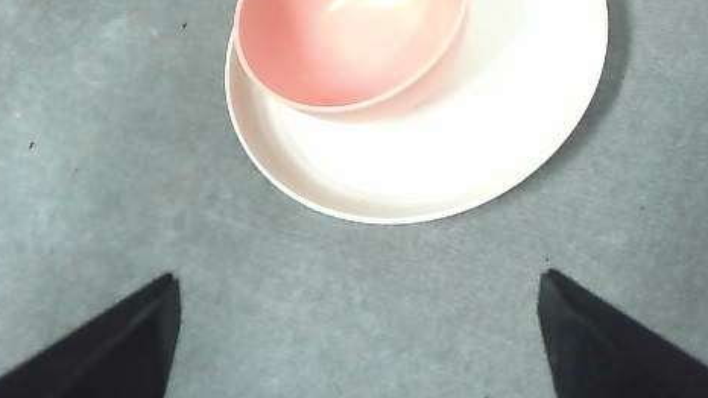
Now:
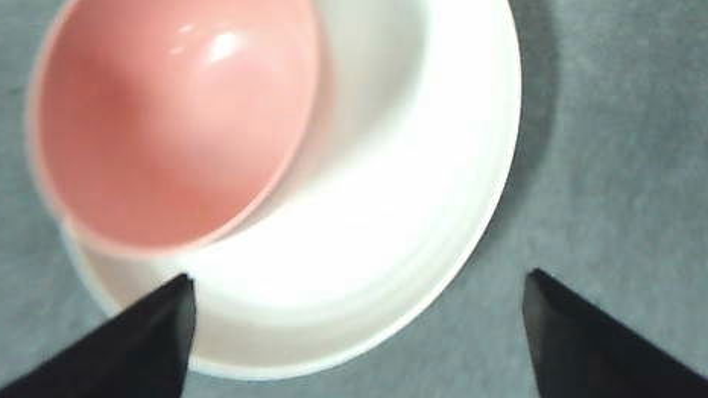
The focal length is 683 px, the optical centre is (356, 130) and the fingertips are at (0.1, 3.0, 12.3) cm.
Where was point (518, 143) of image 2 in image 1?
[595, 94]
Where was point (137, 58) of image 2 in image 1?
out of view
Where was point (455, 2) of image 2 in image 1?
out of view
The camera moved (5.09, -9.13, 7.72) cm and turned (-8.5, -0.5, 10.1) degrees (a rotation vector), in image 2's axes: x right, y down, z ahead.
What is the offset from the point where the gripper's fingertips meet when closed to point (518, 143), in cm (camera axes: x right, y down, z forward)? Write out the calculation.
Match in image 1: (595, 94)
Lens distortion: small
With the camera's turn undone = (595, 94) rotated by (8.5, 0.5, -10.1) degrees = (588, -52)
Parallax in y = -52 - 143 = -195 px
Pixels from centre = -52 - 130 = -182 px
Depth = (focal length * move down - pixels from centre * move ahead) / parallax = (683 * (-9.13) - (-182) * 7.72) / (-195) = (-6235.79 - (-1405.04)) / (-195) = -4830.75 / (-195) = 24.8 cm
Right of the camera = (x - centre x) * depth / focal length = (518 - 356) * 24.8 / 683 = 5.9 cm
Down from the camera = (y - centre y) * depth / focal length = (143 - 130) * 24.8 / 683 = 0.5 cm
From the fingertips = (right, down, depth) - fingertips = (5.9, 0.5, 24.8) - (0.1, 3.0, 12.3) = (5.8, -2.5, 12.5) cm
Between the fingers? no
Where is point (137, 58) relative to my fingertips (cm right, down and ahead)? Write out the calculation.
Match in image 1: out of view, so can't triangulate
Estimated depth ~ 29.3 cm
Right of the camera = (x - centre x) * depth / focal length = (137 - 356) * 29.3 / 683 = -9.4 cm
Down from the camera = (y - centre y) * depth / focal length = (58 - 130) * 29.3 / 683 = -3.1 cm
From the fingertips = (right, down, depth) - fingertips = (-9.4, -3.1, 29.3) - (0.1, 3.0, 12.3) = (-9.5, -6.1, 17.0) cm
Between the fingers? no
